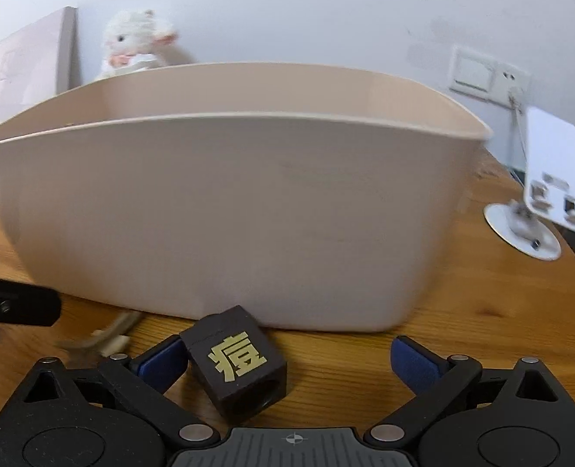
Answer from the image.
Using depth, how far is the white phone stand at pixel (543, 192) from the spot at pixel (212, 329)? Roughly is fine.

278 mm

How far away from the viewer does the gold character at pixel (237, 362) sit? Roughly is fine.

112 mm

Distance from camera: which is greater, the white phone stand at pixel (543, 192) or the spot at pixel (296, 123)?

the white phone stand at pixel (543, 192)

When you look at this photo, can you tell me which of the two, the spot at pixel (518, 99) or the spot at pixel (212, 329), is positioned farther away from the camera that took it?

the spot at pixel (518, 99)

